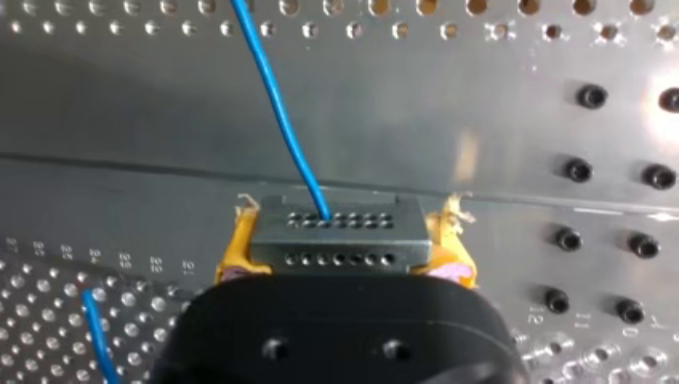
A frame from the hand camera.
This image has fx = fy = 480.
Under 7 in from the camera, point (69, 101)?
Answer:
No
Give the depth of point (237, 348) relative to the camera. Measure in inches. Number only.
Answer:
2.9
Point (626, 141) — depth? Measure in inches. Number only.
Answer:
7.7
